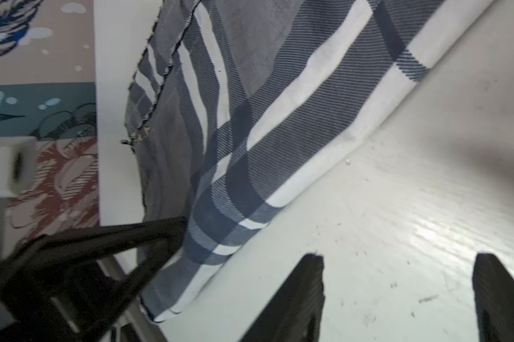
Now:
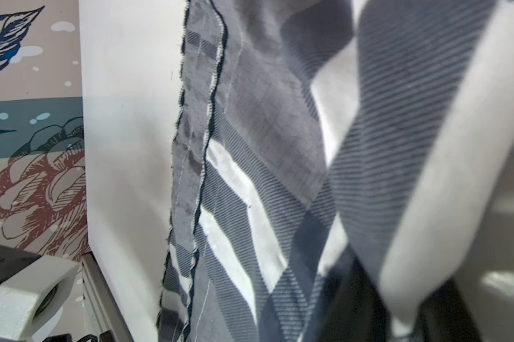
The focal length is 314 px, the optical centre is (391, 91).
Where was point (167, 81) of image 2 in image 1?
hidden
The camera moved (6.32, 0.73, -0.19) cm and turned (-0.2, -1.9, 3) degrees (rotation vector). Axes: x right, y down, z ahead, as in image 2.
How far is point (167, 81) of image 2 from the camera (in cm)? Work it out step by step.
Match in image 1: hidden, so can't triangulate
Estimated depth ≈ 23.0 cm
